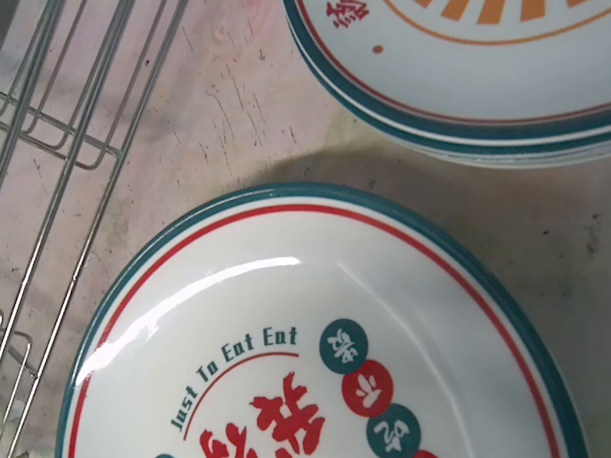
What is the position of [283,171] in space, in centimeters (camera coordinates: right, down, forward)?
(-1.0, -2.2, 22.3)

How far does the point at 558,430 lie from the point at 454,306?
0.137 feet

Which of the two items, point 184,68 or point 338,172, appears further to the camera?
point 184,68

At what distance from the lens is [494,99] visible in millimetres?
153

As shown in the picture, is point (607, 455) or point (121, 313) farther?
point (121, 313)

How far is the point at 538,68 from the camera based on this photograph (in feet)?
0.505

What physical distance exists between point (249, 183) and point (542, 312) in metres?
0.132

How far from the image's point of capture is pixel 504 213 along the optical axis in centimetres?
17.8

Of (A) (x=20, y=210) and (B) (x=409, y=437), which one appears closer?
(B) (x=409, y=437)

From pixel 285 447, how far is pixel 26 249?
21.4 cm

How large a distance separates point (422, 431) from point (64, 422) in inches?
5.94

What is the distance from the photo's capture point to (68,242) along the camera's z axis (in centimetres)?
27.6

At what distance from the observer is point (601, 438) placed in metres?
0.147

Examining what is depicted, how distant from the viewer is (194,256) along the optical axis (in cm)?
19.1

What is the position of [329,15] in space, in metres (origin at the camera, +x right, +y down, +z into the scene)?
(0.008, -0.067, 0.185)

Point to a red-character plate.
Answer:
(324,444)

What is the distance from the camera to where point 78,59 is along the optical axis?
1.006 ft

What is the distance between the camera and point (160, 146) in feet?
0.853
